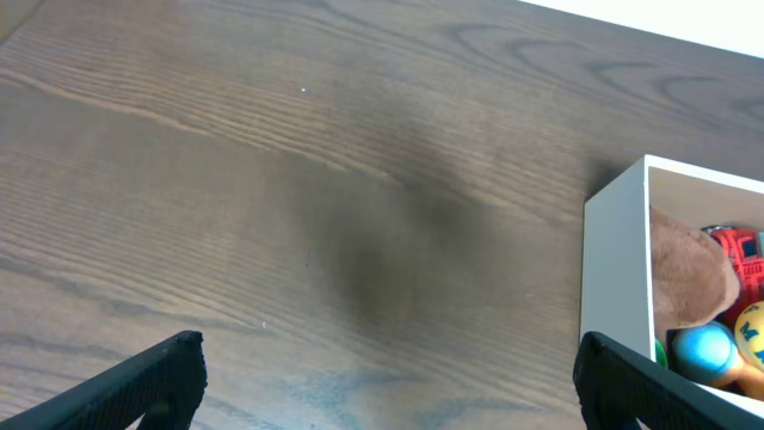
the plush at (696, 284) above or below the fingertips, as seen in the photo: above
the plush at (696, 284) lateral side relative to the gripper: right
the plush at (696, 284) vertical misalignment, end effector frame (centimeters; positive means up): -11.6
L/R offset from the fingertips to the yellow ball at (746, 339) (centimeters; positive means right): 29.4
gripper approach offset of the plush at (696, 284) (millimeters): 185
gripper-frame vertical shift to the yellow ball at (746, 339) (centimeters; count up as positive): -15.6
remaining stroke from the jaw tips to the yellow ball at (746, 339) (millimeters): 166
